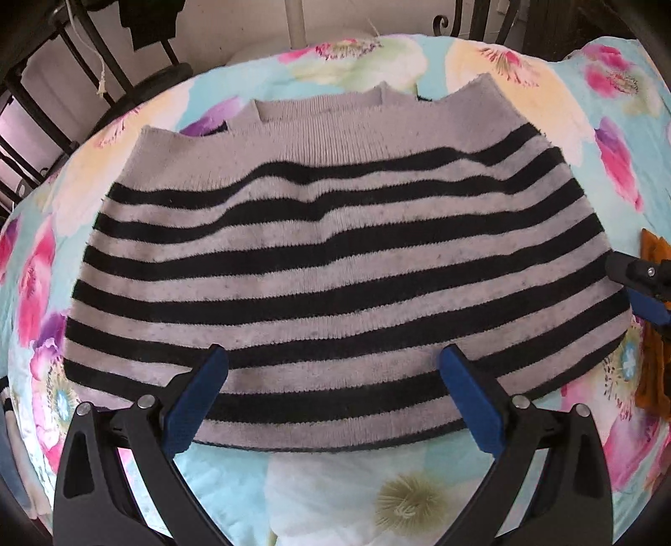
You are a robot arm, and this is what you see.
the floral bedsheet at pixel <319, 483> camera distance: 10.8 cm
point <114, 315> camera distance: 13.2 cm
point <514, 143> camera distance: 14.5 cm
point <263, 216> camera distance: 14.9 cm
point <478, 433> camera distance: 6.6 cm
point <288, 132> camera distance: 17.7 cm
